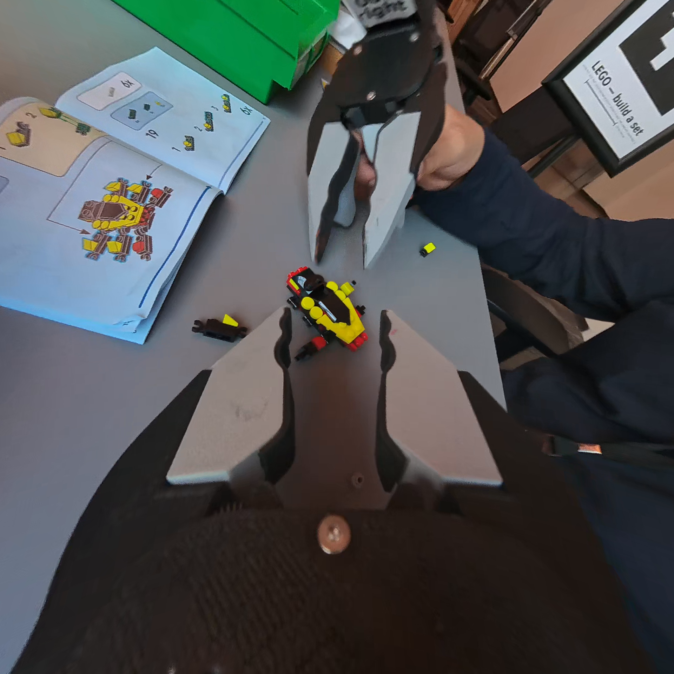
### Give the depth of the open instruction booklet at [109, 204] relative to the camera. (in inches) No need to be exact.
6 in

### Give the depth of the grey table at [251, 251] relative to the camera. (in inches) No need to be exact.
8 in

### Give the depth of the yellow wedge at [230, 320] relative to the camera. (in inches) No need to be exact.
6 in

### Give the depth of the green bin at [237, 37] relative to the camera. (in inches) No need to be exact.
10 in

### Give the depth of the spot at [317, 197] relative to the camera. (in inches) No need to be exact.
8 in

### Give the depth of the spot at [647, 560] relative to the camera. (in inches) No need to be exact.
7 in

